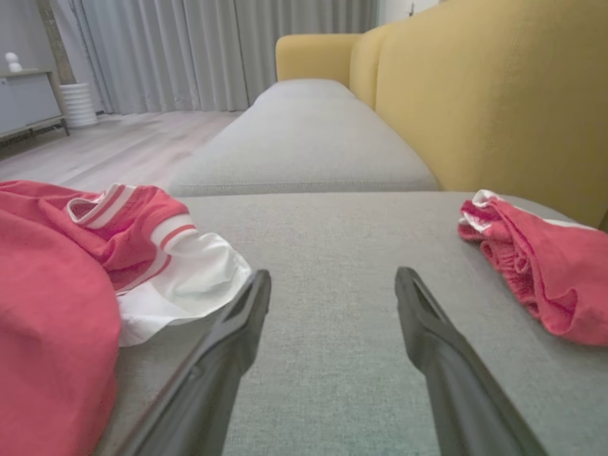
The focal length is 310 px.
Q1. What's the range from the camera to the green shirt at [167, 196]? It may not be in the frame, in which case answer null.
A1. null

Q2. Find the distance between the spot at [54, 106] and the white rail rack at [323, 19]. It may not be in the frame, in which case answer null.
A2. null

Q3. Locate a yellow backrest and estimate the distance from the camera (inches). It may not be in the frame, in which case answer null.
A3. [524, 95], 18.8 inches

